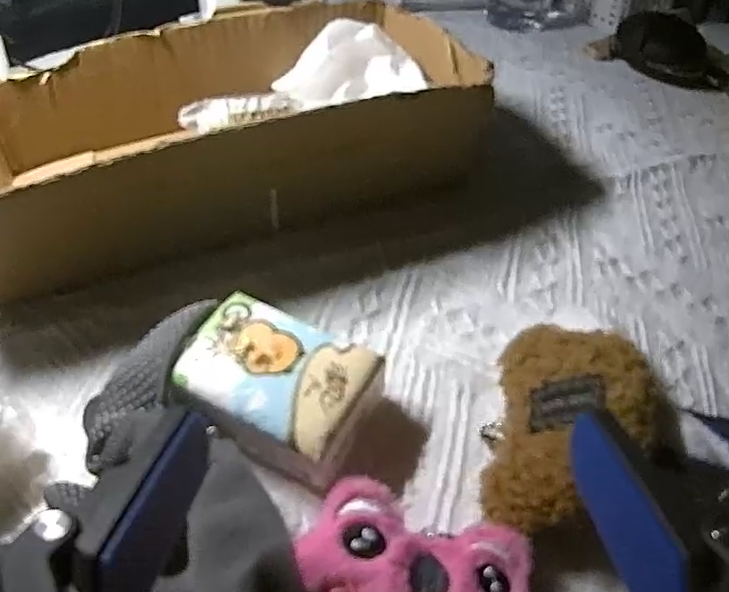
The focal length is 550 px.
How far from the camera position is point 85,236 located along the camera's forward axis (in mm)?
207

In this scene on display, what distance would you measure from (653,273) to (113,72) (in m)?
0.312

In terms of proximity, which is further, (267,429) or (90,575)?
(267,429)

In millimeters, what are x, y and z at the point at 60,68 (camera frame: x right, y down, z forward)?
(-174, -126, 255)

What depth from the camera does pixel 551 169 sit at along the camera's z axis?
0.300 metres

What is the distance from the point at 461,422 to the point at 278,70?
0.239 meters

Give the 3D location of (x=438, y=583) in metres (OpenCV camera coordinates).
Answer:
(0.018, 0.074, 0.125)

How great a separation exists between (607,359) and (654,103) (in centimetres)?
30.7

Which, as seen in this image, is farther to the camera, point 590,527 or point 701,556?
point 590,527

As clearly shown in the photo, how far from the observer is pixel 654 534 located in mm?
75

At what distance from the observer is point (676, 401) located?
0.194 meters

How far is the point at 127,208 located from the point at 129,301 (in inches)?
1.68

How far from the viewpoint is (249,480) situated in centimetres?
14.6

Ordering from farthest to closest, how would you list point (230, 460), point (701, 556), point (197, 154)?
point (197, 154) > point (230, 460) > point (701, 556)

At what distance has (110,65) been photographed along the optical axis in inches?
10.57

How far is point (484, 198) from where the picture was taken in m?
0.280

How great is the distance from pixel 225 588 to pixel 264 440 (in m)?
0.054

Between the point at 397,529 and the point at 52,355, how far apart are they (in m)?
0.159

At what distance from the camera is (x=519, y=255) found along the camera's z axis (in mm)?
251

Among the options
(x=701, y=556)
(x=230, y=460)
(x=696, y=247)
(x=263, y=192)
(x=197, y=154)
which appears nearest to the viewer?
(x=701, y=556)

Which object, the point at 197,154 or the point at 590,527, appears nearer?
the point at 590,527

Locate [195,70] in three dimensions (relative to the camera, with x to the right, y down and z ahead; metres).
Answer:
(-0.101, -0.132, 0.294)

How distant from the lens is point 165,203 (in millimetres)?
214
